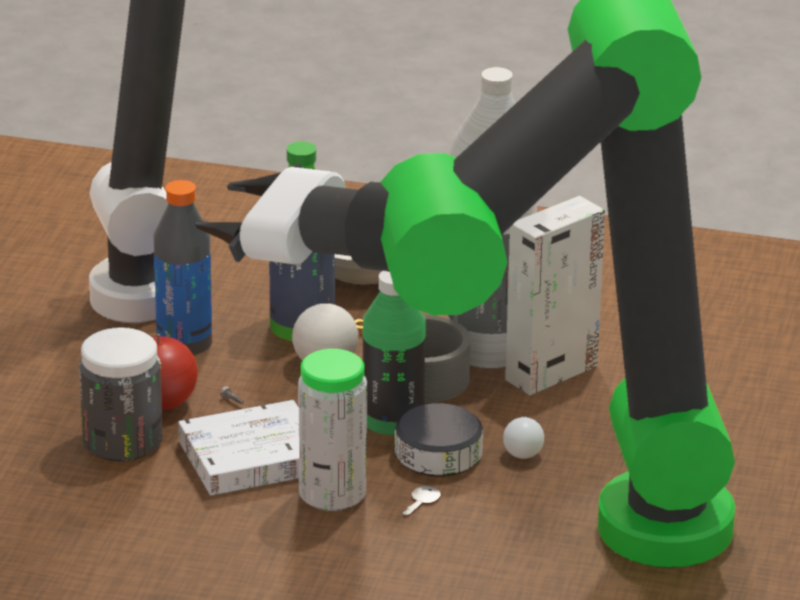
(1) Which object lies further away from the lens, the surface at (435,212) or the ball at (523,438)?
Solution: The ball at (523,438)
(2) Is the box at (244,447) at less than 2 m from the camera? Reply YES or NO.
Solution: NO
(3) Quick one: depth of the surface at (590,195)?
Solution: Approximately 5.48 m
